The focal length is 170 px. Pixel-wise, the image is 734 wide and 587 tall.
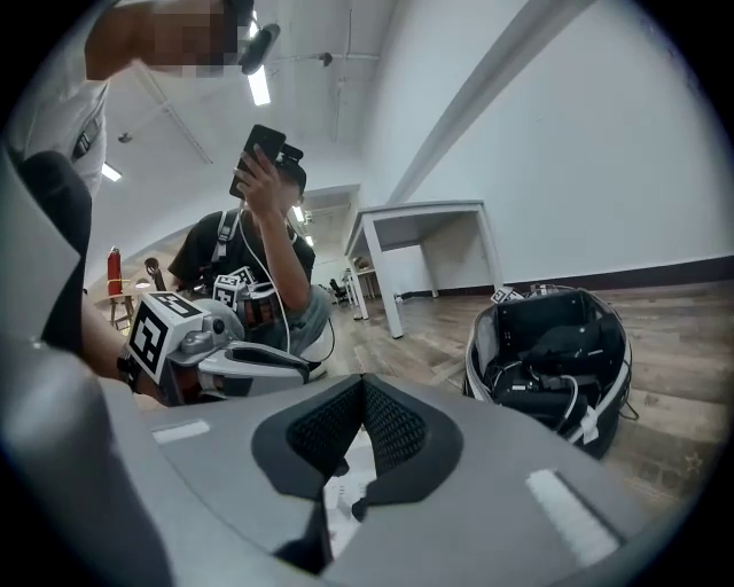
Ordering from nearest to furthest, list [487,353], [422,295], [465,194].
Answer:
[487,353] → [465,194] → [422,295]

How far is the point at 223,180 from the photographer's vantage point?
2265 millimetres

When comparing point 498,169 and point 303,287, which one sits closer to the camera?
point 303,287

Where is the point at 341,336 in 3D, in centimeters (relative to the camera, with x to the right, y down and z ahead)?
(-20.2, 37.1, 135.0)

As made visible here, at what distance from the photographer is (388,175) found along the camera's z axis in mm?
2091

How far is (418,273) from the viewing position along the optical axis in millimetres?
2389

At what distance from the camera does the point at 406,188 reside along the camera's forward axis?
205.1 cm

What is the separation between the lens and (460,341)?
0.66 meters

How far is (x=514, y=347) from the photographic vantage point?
1.328 feet

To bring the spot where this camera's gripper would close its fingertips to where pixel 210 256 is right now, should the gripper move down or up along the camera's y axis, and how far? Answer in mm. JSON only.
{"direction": "up", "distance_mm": 162}

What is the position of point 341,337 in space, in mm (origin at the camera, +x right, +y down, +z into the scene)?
(-195, 367, 1303)

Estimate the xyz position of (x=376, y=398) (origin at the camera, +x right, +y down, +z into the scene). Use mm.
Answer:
(6, 60, 87)

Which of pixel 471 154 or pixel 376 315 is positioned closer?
pixel 471 154

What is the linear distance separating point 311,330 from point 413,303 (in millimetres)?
1685

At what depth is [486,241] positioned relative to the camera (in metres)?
1.14

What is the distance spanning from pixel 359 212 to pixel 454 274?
1240mm

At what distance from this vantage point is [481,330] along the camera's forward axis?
0.41 m

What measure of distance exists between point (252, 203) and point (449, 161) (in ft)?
5.55

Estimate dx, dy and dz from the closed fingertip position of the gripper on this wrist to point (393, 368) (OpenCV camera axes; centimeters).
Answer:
(10.9, 24.0, 50.3)

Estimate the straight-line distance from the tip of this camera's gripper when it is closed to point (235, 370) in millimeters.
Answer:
107

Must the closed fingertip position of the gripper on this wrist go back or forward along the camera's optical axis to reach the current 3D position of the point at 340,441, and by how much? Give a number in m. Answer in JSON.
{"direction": "back", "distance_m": 0.029}

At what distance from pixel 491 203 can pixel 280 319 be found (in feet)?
4.96

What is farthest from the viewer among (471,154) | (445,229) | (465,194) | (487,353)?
(445,229)

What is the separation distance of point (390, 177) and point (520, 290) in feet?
6.55

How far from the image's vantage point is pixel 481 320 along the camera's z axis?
0.43 meters

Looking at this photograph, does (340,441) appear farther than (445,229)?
No

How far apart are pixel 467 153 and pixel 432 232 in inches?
32.10
